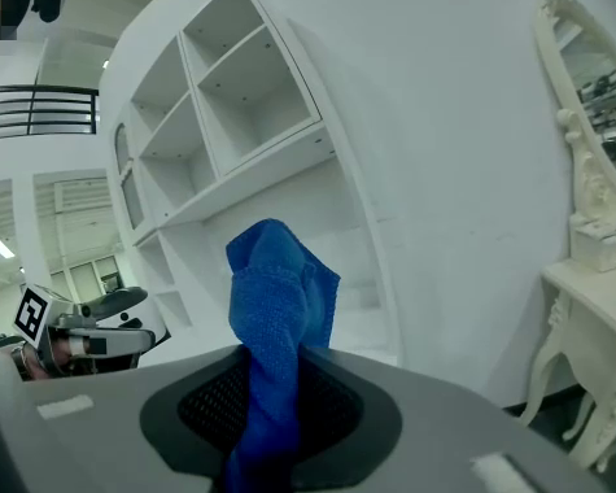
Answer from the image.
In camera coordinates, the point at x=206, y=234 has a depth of 83.7 centimetres.
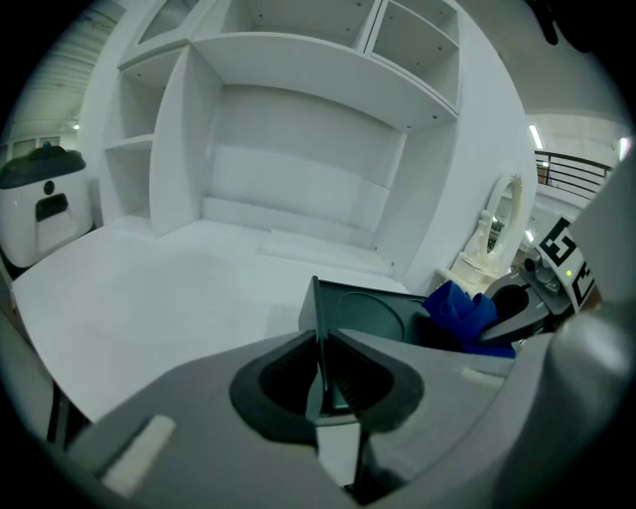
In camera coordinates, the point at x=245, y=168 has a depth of 45.7 centimetres.
